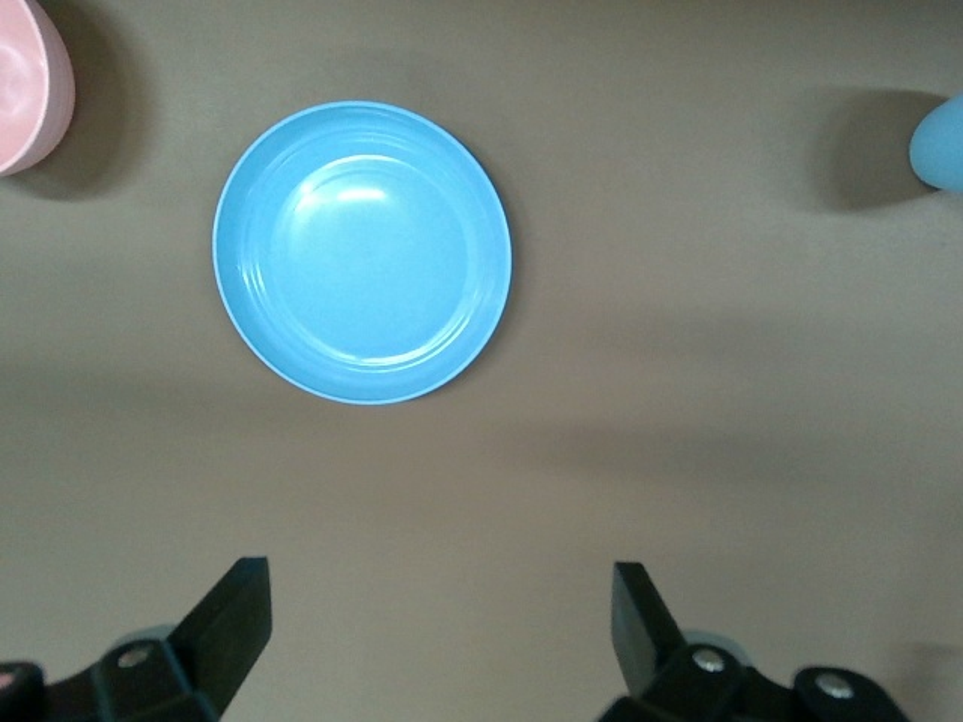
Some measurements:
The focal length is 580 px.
Need the left-right offset of the blue plate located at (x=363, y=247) wrt the fingertips. (Unit: centimetres) Round it. Digits only. Use signs: + is right.
-7
How far does the hand have to reach forward to get level with the blue plate, in centimetres? Round it. Digits only.
25
I'm the arm. In my wrist camera, how far is the blue plate above or below where I'm pointing, in centimetres? Round it. Digits only. Count up as positive.
+11
